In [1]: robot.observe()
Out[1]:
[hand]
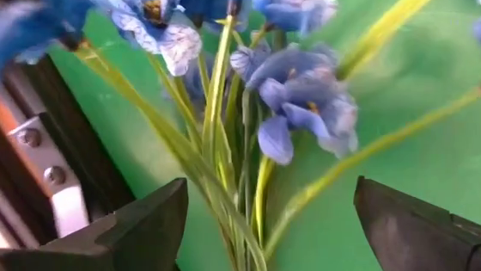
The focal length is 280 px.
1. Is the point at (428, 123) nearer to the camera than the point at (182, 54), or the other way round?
point at (182, 54)
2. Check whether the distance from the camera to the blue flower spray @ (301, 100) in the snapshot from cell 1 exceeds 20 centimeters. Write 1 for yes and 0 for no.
0
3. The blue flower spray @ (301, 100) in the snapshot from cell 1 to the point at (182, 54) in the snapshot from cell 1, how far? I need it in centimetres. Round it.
4
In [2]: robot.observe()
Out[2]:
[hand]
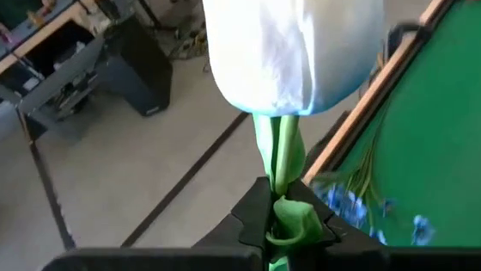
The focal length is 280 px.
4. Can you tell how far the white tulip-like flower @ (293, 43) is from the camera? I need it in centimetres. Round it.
8
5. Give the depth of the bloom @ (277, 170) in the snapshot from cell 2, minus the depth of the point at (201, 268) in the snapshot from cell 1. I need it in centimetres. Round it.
-6
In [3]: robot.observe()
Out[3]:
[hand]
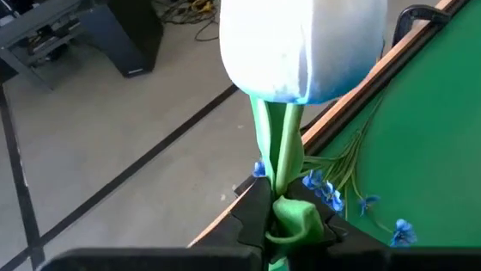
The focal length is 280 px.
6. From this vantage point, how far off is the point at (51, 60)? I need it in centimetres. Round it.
279
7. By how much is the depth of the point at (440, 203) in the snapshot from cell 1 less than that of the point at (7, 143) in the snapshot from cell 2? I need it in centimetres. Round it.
316
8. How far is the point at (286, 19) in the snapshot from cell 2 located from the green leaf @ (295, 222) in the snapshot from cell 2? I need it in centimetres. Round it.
5
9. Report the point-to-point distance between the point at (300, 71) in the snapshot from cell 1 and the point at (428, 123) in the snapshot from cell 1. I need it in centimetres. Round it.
7
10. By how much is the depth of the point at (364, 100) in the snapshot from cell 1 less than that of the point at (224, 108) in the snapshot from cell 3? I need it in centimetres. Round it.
161
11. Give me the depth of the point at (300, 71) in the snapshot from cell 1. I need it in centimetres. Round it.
9
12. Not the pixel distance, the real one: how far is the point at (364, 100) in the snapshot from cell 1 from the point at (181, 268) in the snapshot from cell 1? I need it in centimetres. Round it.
13
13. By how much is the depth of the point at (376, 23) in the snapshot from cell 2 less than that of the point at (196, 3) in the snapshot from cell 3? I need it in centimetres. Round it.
259
